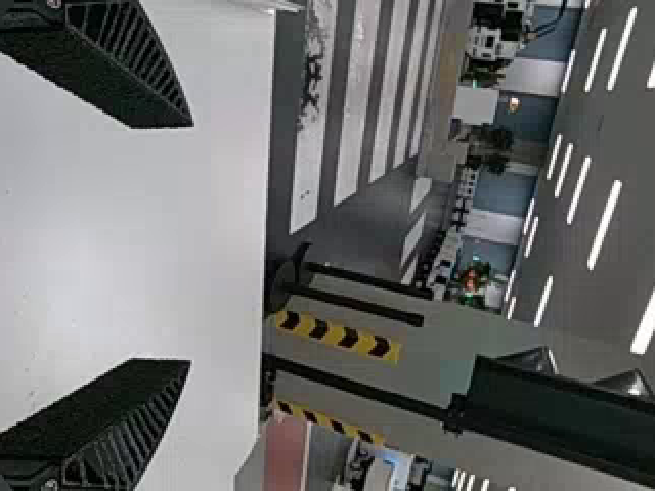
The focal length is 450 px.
In terms of distance to the camera, between the point at <3, 269> and the point at <385, 260> the larger belongs to the point at <385, 260>.
In this image, the depth of the point at <275, 174> is roughly 2.34 meters.
Between the point at <533, 430> and the point at <363, 109>, the one more in the foreground is the point at <533, 430>.
